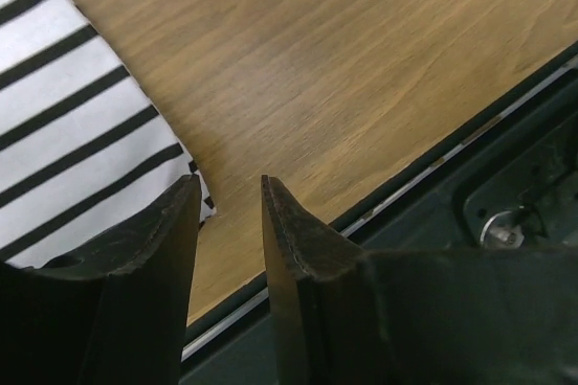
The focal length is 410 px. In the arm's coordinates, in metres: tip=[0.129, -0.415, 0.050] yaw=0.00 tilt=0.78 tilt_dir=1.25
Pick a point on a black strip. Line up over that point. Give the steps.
Black strip: at (71, 159)
Where the gripper would land: (210, 166)
Error right in the image ~ -0.056 m
Error up in the image ~ 0.007 m
Image right, in the arm's axes = (cos(yaw), sin(yaw)) = (cos(0.00), sin(0.00)) = (1.000, 0.000)
Image up, in the arm's axes = (-sin(yaw), cos(yaw)) = (0.000, 1.000)
Move = error right * image right + error up * image up = -0.056 * (1.000, 0.000) + 0.007 * (0.000, 1.000) = (-0.056, 0.007) m
Goal = tip + move = (0.129, -0.415) + (-0.056, 0.007) = (0.073, -0.408) m
Length of the move = sqrt((-0.056)**2 + 0.007**2) = 0.056 m
Lined up already (within 0.02 m)? 0.056 >= 0.02, so no
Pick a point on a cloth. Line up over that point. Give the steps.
Cloth: at (39, 146)
Where the gripper would land: (210, 166)
Error right in the image ~ -0.067 m
Error up in the image ~ 0.013 m
Image right, in the arm's axes = (cos(yaw), sin(yaw)) = (cos(0.00), sin(0.00)) = (1.000, 0.000)
Image up, in the arm's axes = (-sin(yaw), cos(yaw)) = (0.000, 1.000)
Move = error right * image right + error up * image up = -0.067 * (1.000, 0.000) + 0.013 * (0.000, 1.000) = (-0.067, 0.013) m
Goal = tip + move = (0.129, -0.415) + (-0.067, 0.013) = (0.062, -0.402) m
Length of the move = sqrt((-0.067)**2 + 0.013**2) = 0.068 m
Lined up already (within 0.02 m)? 0.068 >= 0.02, so no
